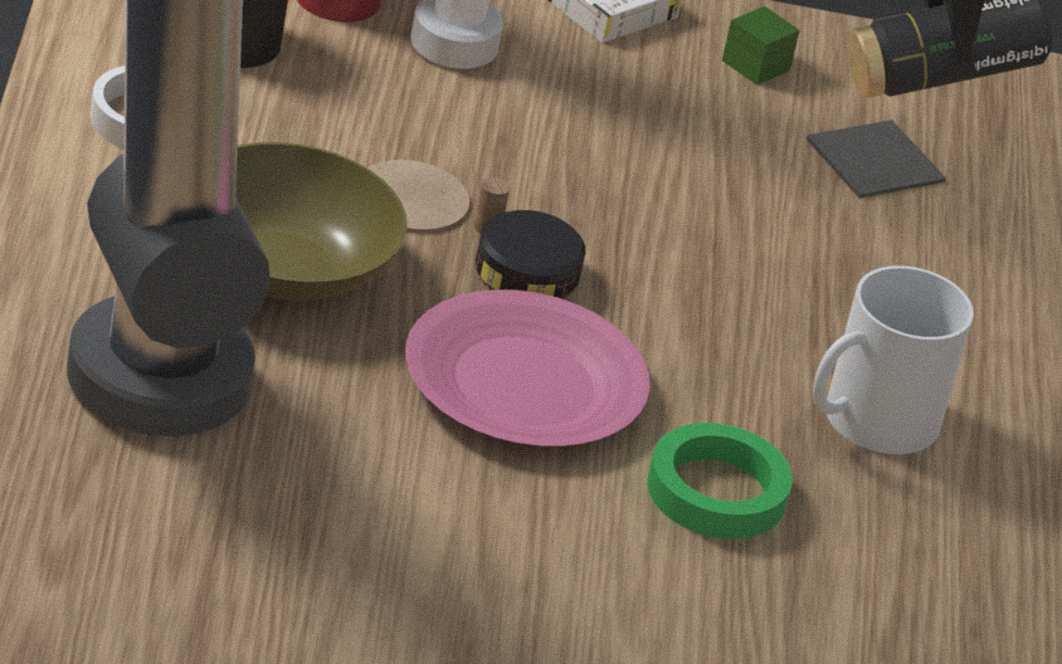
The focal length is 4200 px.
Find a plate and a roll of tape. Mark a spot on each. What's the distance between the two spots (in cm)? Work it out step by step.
Plate: pixel (528, 368), depth ≈ 325.1 cm
Roll of tape: pixel (709, 509), depth ≈ 312.0 cm
Difference in the image plane ≈ 17.0 cm
Depth difference = 325.1 − 312.0 = 13.1 cm
Total distance = √(difference in the image plane² + depth difference²) = √(17.0² + 13.1²) = 21.5 cm
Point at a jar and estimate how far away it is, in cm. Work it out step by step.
Pixel: (932, 48)
Edges: (850, 65), (1048, 22)
Apparent span = √((1048 − 850)² + (65 − 22)²) = 203 px
True span ≈ 15.7 cm
Depth = focal length × true span / apparent span = 4200 × 15.7 / 203 = 324.8 cm
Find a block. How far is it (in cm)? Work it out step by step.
Pixel: (760, 45)
Edges: (730, 24), (791, 66)
Apparent span = √((791 − 730)² + (66 − 24)²) = 74 px
True span ≈ 6.7 cm
Depth = focal length × true span / apparent span = 4200 × 6.7 / 74 = 380.3 cm
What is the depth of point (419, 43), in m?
3.566
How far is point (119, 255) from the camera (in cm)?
305.3
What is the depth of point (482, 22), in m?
3.567
